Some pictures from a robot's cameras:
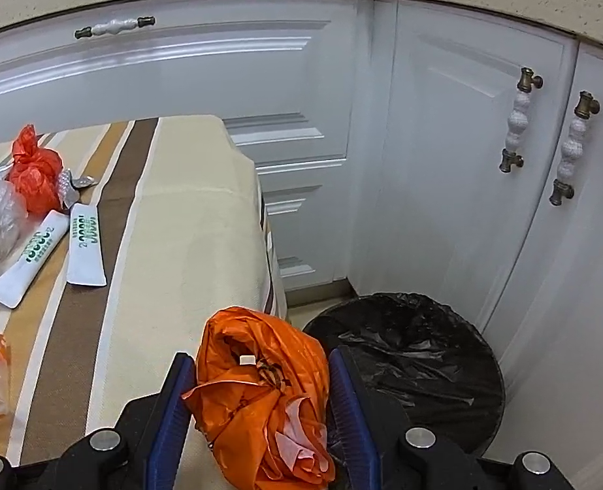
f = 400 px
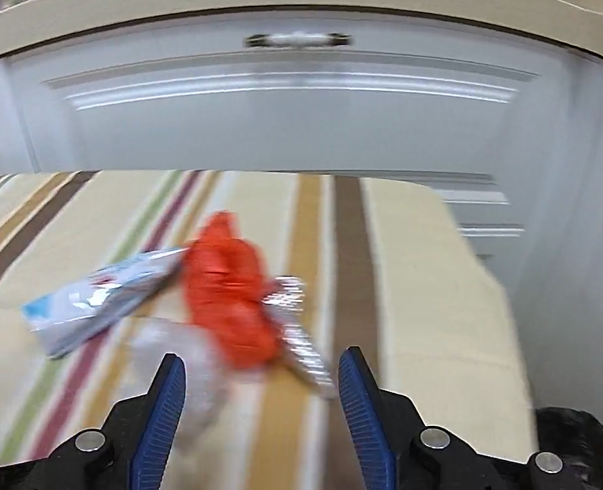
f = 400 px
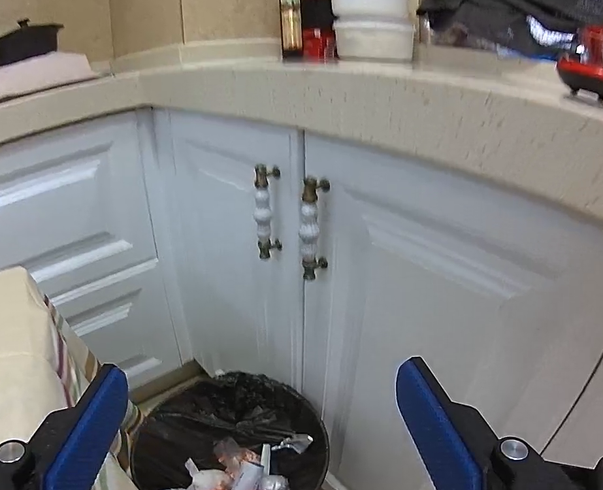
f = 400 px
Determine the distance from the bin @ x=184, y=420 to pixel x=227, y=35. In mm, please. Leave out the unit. 770
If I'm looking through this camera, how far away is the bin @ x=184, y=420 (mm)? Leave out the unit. 548
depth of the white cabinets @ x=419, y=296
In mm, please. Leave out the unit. 364
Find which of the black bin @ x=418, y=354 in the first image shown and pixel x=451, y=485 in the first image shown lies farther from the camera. black bin @ x=418, y=354 in the first image shown
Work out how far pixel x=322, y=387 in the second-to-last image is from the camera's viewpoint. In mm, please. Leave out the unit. 190
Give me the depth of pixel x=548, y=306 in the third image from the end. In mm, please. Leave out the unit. 391
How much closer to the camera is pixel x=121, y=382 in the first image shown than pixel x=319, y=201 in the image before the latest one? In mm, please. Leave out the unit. 188
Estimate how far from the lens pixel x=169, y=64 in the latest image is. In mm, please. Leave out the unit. 772
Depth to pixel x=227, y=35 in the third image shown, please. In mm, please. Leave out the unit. 791
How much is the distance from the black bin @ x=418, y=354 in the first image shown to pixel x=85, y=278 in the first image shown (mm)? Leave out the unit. 465
